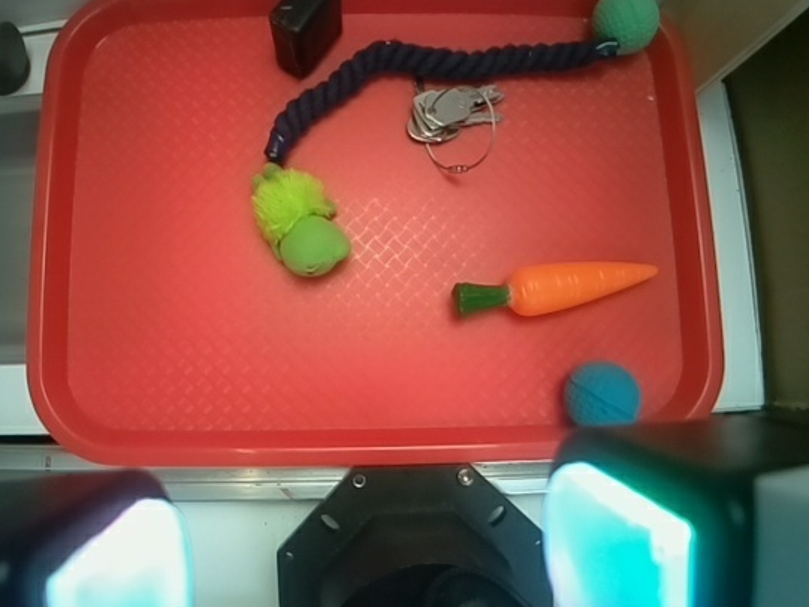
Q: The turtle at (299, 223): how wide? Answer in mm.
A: 41mm.
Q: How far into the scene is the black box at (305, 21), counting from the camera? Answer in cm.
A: 27.0cm.
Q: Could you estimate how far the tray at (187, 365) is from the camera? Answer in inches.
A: 11.5in.
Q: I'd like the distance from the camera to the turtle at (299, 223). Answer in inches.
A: 10.5in.
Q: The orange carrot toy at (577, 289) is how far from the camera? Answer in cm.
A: 28.4cm.
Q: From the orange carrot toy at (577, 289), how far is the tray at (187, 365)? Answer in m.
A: 0.233m.
